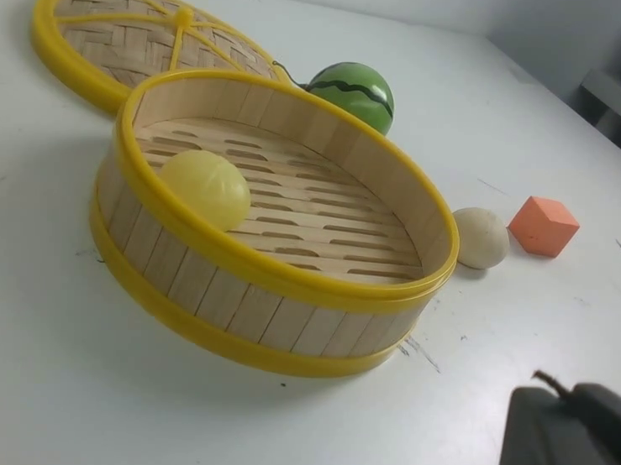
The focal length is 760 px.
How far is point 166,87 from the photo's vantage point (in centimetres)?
49.8

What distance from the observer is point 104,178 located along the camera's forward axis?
1.434 feet

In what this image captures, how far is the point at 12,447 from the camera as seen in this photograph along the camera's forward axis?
1.020 feet

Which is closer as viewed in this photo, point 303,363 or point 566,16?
point 303,363

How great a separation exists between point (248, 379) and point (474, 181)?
41.2 cm

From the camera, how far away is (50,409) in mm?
335

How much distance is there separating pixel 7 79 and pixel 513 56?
0.896 m

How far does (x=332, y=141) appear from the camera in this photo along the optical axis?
0.566m

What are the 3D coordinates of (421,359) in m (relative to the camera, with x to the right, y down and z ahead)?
(0.070, 0.081, 0.485)

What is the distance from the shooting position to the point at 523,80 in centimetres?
111.3

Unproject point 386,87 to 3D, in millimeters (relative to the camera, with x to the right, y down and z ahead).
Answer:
(62, -118, 625)

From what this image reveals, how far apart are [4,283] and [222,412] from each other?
129 mm

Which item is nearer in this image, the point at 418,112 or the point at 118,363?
the point at 118,363

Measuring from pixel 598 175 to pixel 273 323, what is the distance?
2.128ft

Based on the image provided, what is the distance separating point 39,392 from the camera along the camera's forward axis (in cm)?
33.9

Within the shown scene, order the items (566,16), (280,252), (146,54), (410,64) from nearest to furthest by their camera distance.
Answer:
(280,252)
(146,54)
(410,64)
(566,16)

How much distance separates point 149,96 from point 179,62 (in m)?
0.121

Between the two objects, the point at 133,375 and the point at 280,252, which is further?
the point at 280,252

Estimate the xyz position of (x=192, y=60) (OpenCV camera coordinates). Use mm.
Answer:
(-94, -137, 604)

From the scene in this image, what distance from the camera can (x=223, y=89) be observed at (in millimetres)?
538

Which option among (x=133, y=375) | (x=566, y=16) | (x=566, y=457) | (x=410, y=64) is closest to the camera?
(x=566, y=457)

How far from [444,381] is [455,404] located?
18mm

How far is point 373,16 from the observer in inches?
41.42
